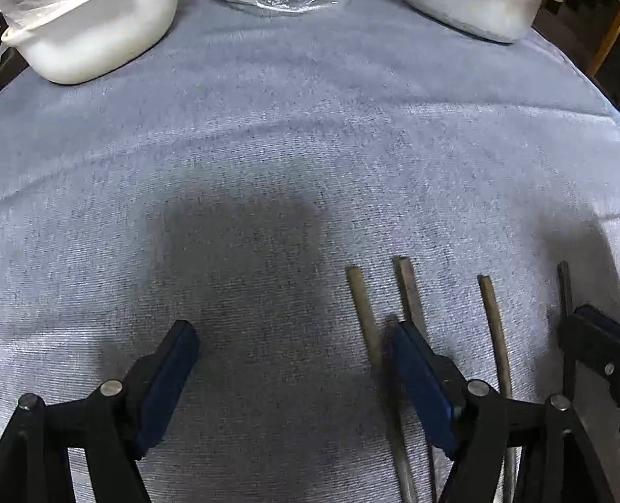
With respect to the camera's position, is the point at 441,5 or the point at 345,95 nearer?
the point at 345,95

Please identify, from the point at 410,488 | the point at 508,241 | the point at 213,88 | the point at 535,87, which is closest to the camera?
the point at 410,488

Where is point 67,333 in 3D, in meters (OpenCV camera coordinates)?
(-0.123, 0.043, 0.120)

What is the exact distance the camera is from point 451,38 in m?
0.246

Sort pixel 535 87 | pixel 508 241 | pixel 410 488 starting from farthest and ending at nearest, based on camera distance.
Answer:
pixel 535 87 → pixel 508 241 → pixel 410 488

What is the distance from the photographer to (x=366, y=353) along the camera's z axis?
0.128 m

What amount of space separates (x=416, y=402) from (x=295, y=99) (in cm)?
18.3

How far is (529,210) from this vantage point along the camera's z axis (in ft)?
0.534

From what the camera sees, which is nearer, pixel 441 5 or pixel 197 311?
pixel 197 311

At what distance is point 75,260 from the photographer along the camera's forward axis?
0.443 ft

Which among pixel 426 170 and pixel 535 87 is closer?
pixel 426 170

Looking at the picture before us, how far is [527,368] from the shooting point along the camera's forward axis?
0.410ft

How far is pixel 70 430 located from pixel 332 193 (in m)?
0.149

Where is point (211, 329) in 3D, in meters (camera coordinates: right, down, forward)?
(-0.042, 0.034, 0.128)

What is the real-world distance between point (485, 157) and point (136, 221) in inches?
8.46

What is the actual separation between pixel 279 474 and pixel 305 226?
11.4 cm

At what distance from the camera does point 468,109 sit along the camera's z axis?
195 mm

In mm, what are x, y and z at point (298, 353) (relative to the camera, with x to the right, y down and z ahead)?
(-4, 43, 127)

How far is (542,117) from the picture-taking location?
206 millimetres

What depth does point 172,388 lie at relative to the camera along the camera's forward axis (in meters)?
0.087

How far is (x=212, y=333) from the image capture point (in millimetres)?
128

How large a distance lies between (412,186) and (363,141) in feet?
0.130

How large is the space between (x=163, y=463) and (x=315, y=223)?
0.135 meters
